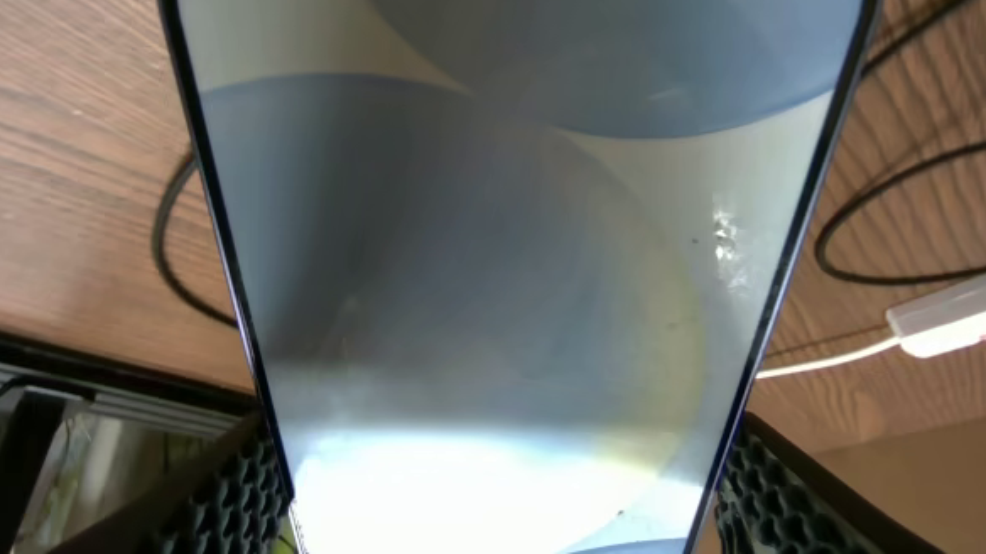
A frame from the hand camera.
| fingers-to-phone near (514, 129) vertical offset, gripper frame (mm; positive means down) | -57 |
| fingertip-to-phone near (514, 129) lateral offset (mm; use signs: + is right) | 4 |
